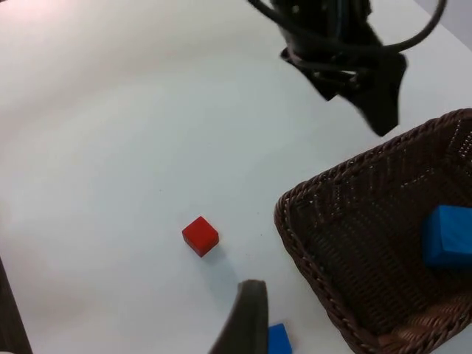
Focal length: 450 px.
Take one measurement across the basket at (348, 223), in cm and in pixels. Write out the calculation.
Actual size ≈ 19.6 cm
Edge pixels: (365, 152), (454, 334)
Size in the image = √((454 - 365)² + (334 - 152)²) = 203 px
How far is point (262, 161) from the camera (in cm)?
56.6
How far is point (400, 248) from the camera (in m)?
0.501
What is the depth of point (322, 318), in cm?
47.2
